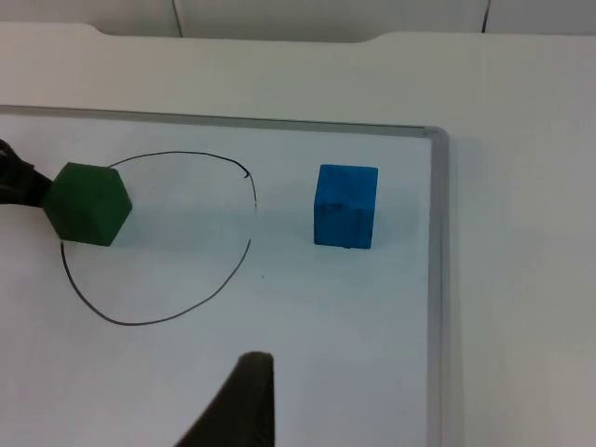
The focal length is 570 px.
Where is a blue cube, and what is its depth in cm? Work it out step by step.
Location: (345, 206)
Opposite edges: (340, 247), (348, 166)
Apparent size = √((348 − 340)² + (247 − 166)²) = 81 px
Physical size ≈ 6.9 cm
Distance from the camera = focal length × physical size ÷ apparent size = 570 × 6.9 ÷ 81 = 48.6 cm
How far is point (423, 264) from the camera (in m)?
0.463
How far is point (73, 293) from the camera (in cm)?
46.7
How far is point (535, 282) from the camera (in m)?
0.448
